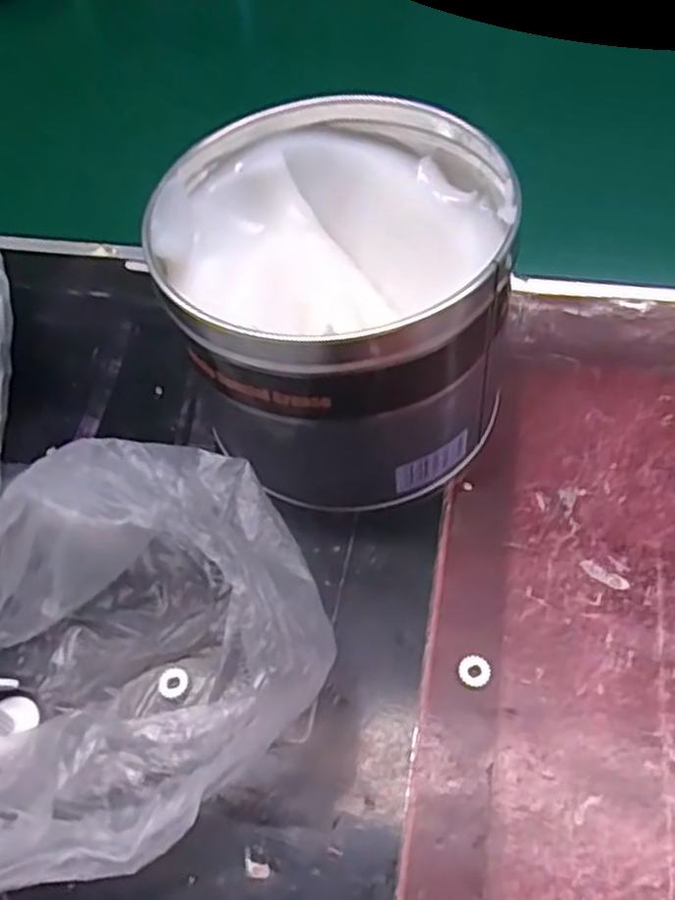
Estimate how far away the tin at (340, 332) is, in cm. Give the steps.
Opposite edges: (332, 95), (332, 511)
Actual span ~ 16.7 cm
Span in pixels = 511 - 95 = 416 px
Focal length ~ 740 px
Distance = focal length * actual span / span in pixels = 740 * 16.7 / 416 = 29.7 cm
